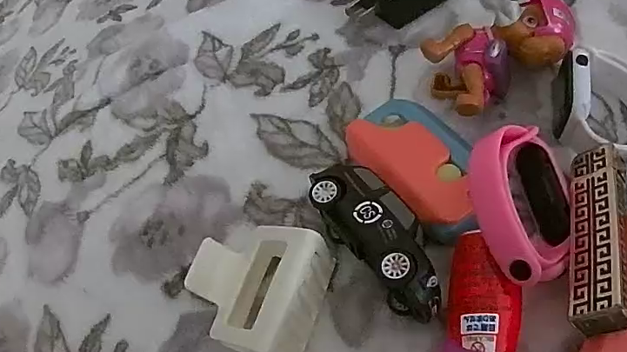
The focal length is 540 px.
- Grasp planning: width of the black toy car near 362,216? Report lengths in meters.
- Probably around 0.026 meters.
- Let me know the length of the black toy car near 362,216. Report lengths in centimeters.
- Looks like 7.0 centimeters.
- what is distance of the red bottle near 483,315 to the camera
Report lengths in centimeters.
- About 18.8 centimeters.
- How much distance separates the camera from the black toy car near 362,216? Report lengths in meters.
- Around 0.199 meters.
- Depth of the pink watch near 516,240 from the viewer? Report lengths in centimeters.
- That's 18.0 centimeters.
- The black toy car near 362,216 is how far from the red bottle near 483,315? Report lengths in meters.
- Approximately 0.057 meters.
